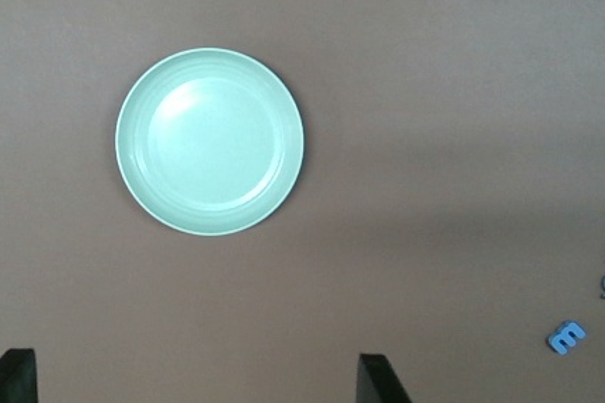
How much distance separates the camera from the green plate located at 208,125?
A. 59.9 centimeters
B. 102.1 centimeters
A
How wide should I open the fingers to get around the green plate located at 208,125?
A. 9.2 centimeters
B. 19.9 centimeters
B
